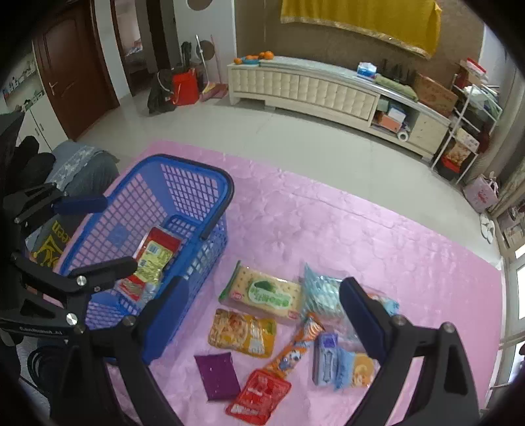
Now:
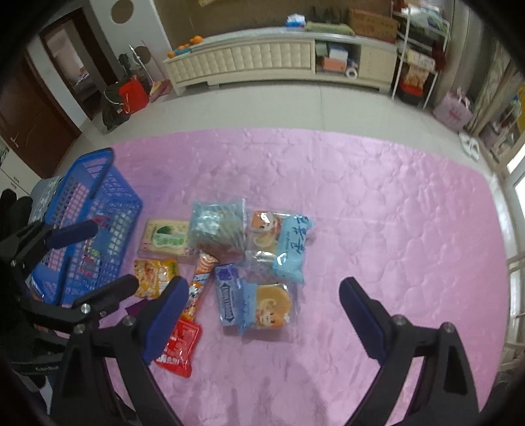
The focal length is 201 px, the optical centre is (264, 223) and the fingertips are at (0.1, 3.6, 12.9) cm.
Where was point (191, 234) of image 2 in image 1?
[309, 303]
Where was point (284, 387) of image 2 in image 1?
out of view
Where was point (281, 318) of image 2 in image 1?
[368, 379]
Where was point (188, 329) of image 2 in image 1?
[279, 386]
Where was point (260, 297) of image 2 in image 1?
[356, 364]
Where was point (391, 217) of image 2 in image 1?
[415, 299]
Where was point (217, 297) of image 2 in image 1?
[314, 360]
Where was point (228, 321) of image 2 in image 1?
[325, 382]
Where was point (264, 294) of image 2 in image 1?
[359, 361]
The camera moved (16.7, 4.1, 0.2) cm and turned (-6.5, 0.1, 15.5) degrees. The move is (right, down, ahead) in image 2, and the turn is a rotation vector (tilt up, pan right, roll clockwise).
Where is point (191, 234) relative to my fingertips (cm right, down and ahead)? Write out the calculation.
Match in image 1: (309, 303)
Lens distortion: small
Without the rotation = (309, 303) rotated by (6.5, -0.1, -15.5) degrees = (323, 264)
Shift in x = 323 - 191 = 132 px
Pixels from centre = 323 - 264 = 59 px
Depth = (focal length * move right - pixels from centre * move ahead) / shift = (201 * 16.7 - 59 * 0.2) / 132 = (3356.7 - 11.8) / 132 = 3344.9 / 132 = 25.3 cm
Right of the camera: about -9.6 cm
Down from the camera: about 1.5 cm
Offset = (right, down, depth) - fingertips = (-9.6, 1.5, 25.3) - (0.1, 3.6, 12.9) = (-9.7, -2.1, 12.4) cm
Is that point where the fingertips would close? no
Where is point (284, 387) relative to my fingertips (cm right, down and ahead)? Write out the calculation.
Match in image 1: out of view, so can't triangulate
Depth: about 17.8 cm
Right of the camera: about 2.4 cm
Down from the camera: about 19.5 cm
Offset = (right, down, depth) - fingertips = (2.4, 19.5, 17.8) - (0.1, 3.6, 12.9) = (2.3, 15.9, 4.9) cm
Is that point where the fingertips would close? no
